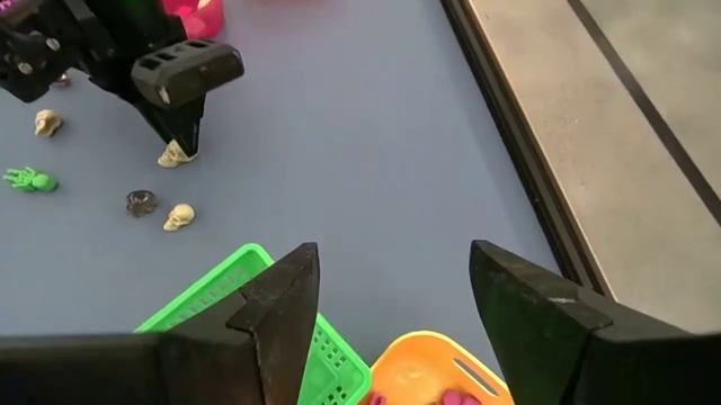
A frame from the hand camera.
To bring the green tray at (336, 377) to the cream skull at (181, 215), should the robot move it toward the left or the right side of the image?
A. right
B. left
B
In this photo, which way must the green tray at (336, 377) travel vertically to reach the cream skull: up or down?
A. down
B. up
B
